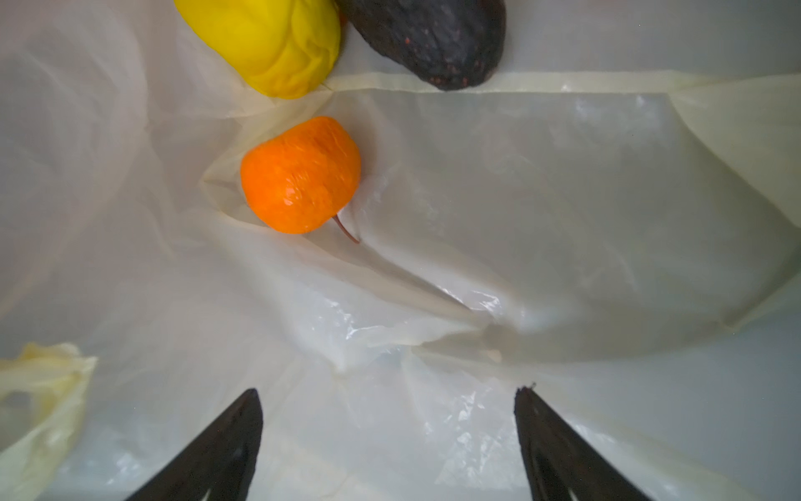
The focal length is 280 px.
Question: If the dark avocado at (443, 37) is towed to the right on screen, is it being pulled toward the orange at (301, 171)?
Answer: no

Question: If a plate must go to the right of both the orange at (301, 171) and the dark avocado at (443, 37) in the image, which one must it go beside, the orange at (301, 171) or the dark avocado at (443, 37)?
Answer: the dark avocado

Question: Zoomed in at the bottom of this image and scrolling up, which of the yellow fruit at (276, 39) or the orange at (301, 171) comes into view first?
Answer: the orange

